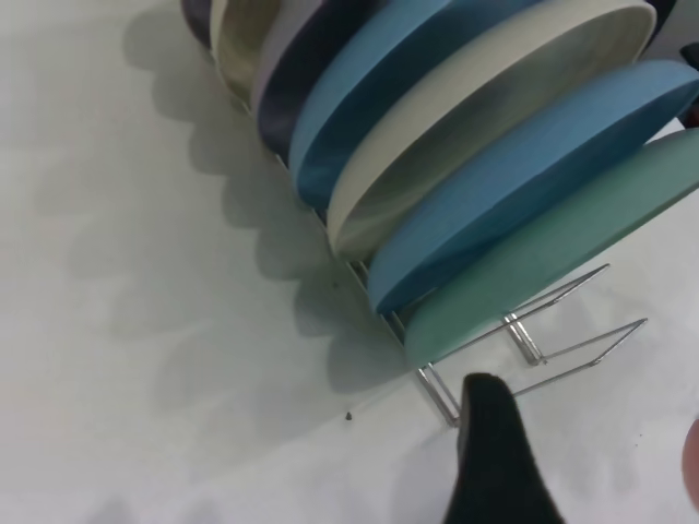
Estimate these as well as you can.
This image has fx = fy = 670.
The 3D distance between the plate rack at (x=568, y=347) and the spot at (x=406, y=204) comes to 7.2 in.
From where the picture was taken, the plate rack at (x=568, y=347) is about 18.7 in away.
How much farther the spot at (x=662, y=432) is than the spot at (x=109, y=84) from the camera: 4.1 in.
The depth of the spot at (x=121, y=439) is 12.5 in.
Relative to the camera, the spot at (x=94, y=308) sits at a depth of 13.2 in.
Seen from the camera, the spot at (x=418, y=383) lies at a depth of 16.0 in.
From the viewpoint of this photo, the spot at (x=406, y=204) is 14.7 in away.
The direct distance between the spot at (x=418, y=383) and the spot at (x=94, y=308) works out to 7.5 in.
